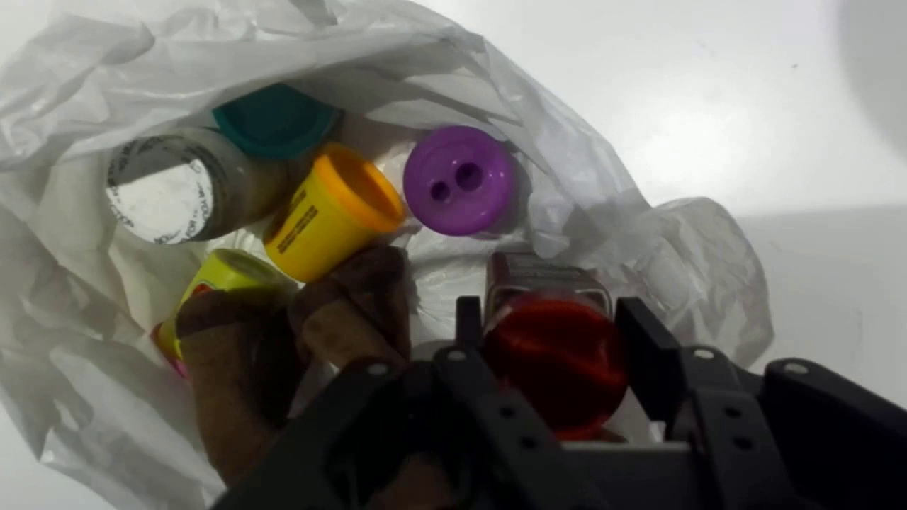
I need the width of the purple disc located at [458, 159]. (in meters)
around 0.046 m

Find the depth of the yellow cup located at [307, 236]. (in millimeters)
around 233 mm

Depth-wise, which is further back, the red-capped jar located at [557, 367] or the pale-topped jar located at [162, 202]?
the pale-topped jar

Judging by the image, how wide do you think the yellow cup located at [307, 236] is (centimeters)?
around 4.1 cm

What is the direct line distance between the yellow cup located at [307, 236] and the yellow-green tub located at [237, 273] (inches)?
around 1.7 in

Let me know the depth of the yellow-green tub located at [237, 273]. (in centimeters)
around 24.7 cm

